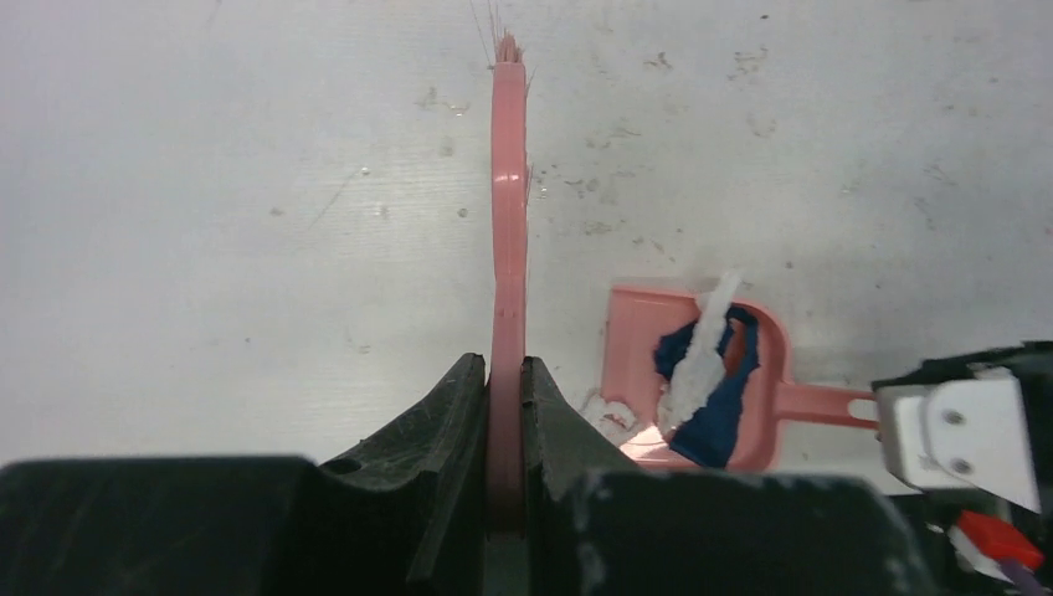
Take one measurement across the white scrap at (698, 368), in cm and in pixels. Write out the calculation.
True size ~ 12.8 cm
Opposite edges: (677, 427), (734, 272)
Apparent size = sqrt((734 - 677)**2 + (427 - 272)**2) = 165 px
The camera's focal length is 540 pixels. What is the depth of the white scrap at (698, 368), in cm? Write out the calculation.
Distance from the camera = focal length * true size / apparent size = 540 * 12.8 / 165 = 41.9 cm
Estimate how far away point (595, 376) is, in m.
0.422
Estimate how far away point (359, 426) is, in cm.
41.3
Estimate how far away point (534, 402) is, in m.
0.104
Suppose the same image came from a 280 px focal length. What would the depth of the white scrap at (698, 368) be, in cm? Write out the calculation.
Distance from the camera = focal length * true size / apparent size = 280 * 12.8 / 165 = 21.7 cm
